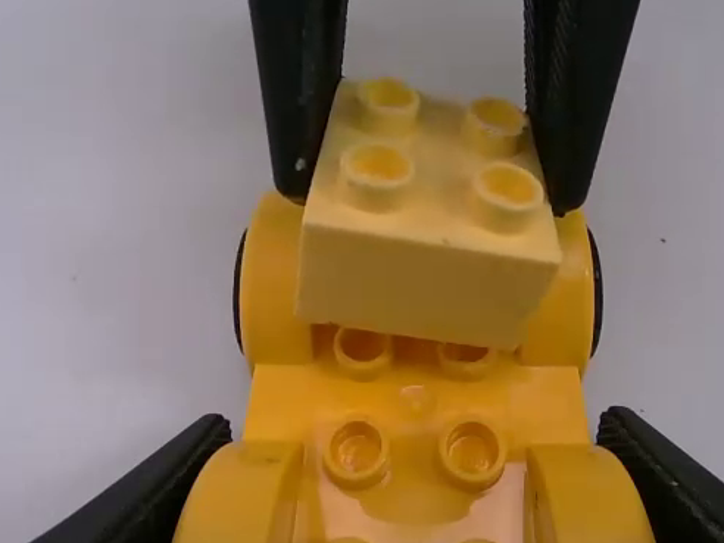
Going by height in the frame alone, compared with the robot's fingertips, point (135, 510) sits lower.
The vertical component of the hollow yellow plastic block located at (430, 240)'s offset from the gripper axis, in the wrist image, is 1.6 inches up.
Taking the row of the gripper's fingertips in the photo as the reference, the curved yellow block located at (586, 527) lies below it.
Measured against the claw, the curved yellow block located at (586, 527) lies right.
